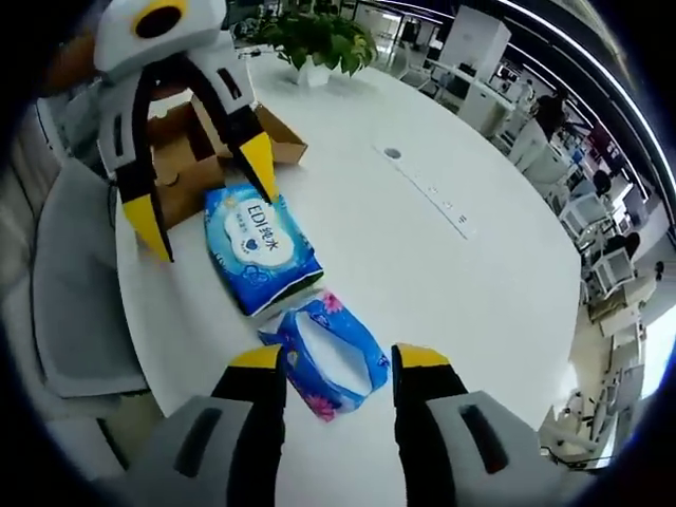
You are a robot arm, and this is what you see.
The spot at pixel 275,323 is how far from the camera?
[A] 22.1 cm [B] 6.5 cm [C] 12.0 cm
-> [A]
Does the spot at pixel 483,176 appear deeper in the image than the spot at pixel 181,259?
[A] Yes [B] No
-> [A]
what is distance between the spot at pixel 483,176 and the spot at pixel 181,259
[A] 72.0 cm [B] 39.7 cm
-> [A]
Depth to the spot at pixel 189,321, please.
[A] 14.8 cm [B] 23.1 cm
-> [B]
I want the one farther from the camera, the spot at pixel 295,326 or the spot at pixel 183,232.
[A] the spot at pixel 183,232 [B] the spot at pixel 295,326
-> [A]
Can you tell how far the spot at pixel 350,342 is from the camera?
[A] 10.7 cm [B] 72.6 cm [C] 38.3 cm [D] 20.2 cm
-> [D]
how far away is the spot at pixel 189,321 from the spot at pixel 350,342
[A] 33.3 cm [B] 12.8 cm [C] 7.9 cm [D] 20.7 cm
-> [D]
